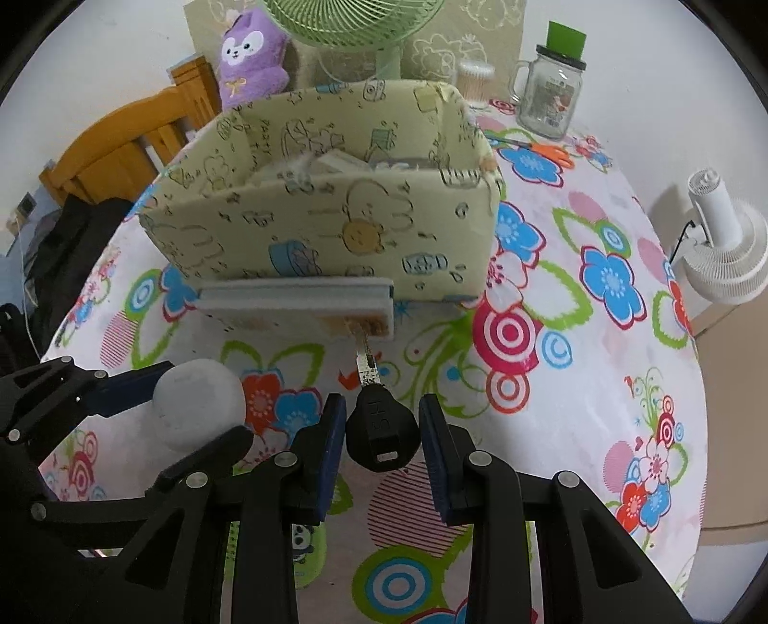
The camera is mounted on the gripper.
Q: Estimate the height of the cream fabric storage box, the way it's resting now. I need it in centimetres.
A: 10.0
